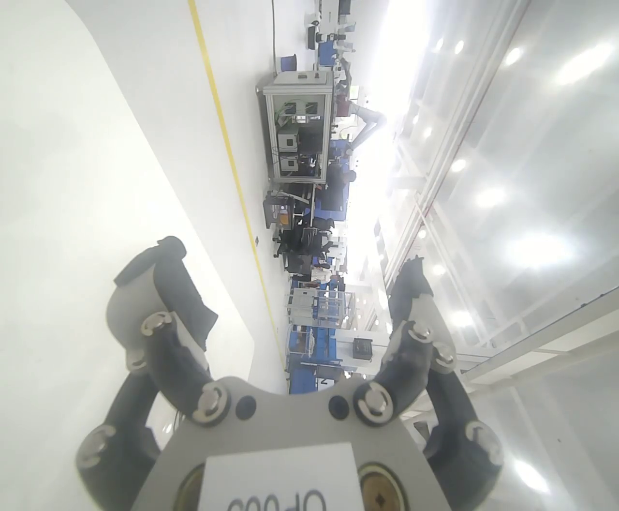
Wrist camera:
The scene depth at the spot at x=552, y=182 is 3.30 m.
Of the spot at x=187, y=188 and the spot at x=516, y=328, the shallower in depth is the spot at x=187, y=188.
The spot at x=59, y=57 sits 0.20 m from the camera.
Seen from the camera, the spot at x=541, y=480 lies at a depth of 3.31 m.
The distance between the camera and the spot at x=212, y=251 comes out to 1.81 m.
